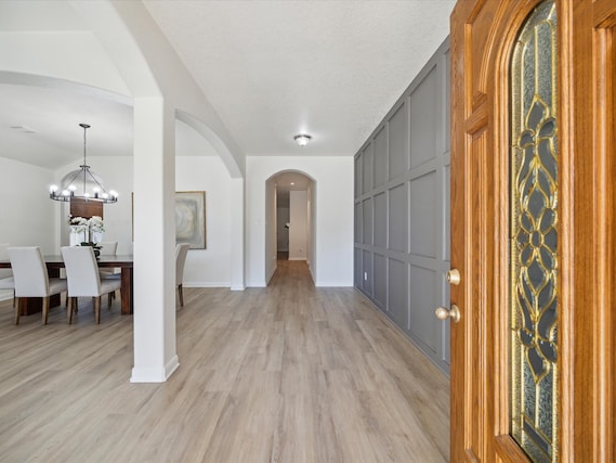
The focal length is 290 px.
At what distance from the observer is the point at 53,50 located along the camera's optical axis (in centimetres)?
202

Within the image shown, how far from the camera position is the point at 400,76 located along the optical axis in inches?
108

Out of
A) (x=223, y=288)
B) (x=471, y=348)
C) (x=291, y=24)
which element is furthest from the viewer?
(x=223, y=288)

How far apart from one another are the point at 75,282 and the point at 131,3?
303 cm

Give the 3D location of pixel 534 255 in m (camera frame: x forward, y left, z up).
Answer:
(0.76, -0.58, -0.06)

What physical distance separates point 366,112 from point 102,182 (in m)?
4.48

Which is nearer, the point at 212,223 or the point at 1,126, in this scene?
the point at 1,126

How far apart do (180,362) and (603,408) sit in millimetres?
2529

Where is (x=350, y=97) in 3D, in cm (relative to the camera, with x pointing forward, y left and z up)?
(316, -45, 146)

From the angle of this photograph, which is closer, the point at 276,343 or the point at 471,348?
the point at 471,348

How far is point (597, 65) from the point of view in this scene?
21.3 inches

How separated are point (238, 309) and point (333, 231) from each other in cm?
244

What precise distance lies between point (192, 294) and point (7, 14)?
405 centimetres

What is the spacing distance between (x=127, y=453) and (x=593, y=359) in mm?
1875

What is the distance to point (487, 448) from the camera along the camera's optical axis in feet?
2.86

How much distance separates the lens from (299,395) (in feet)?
6.31

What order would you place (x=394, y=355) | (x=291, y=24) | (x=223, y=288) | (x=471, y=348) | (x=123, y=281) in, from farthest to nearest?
(x=223, y=288)
(x=123, y=281)
(x=394, y=355)
(x=291, y=24)
(x=471, y=348)

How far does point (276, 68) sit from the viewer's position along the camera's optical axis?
101 inches

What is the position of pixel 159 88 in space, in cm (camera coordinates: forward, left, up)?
(204, 106, 102)

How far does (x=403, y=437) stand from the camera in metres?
1.55

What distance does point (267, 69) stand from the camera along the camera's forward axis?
2.58 metres

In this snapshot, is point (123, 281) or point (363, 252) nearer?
point (123, 281)

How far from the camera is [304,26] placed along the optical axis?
2.04m
